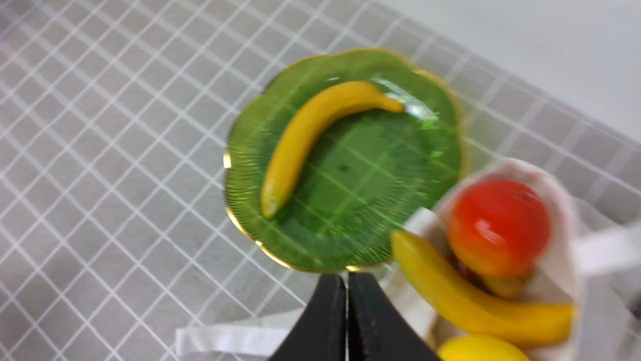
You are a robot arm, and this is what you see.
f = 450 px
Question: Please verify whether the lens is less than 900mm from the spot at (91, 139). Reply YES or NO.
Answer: YES

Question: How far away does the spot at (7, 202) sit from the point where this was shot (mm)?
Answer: 504mm, roughly.

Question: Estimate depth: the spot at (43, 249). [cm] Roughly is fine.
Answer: About 48cm.

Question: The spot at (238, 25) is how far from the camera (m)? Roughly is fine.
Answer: 0.55m, roughly.

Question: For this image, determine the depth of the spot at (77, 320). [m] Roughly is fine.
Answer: It's roughly 0.45m from the lens.

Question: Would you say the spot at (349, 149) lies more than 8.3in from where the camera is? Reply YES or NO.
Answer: YES

